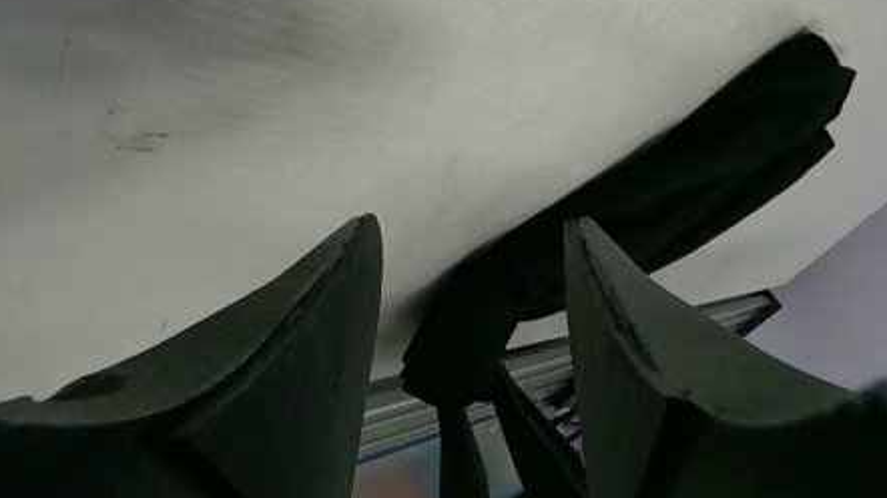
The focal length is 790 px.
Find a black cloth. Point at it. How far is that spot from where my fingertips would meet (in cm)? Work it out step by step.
Where the fingertips would meet: pixel (475, 230), depth: about 14.9 cm
Black cloth: pixel (673, 195), depth: about 32.9 cm
Ahead = object depth - fingertip depth = 32.9 - 14.9 = 18.0 cm
Right of the fingertips: about 7.7 cm
Down from the fingertips: about 0.6 cm
Straight-line distance = sqrt(ahead^2 + right^2 + down^2) = sqrt(18.0^2 + 7.7^2 + 0.6^2) = 19.6 cm
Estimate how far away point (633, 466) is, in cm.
7.3
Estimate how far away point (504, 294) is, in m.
0.305
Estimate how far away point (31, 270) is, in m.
0.171
